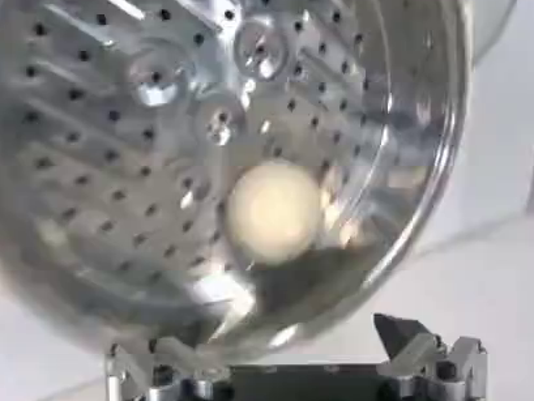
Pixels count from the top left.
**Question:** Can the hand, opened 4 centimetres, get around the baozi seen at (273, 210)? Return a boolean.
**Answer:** false

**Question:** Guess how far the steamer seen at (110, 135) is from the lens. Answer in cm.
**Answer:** About 26.8 centimetres from the camera.

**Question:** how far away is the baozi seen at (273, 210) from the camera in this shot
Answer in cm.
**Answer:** Roughly 30.7 centimetres.

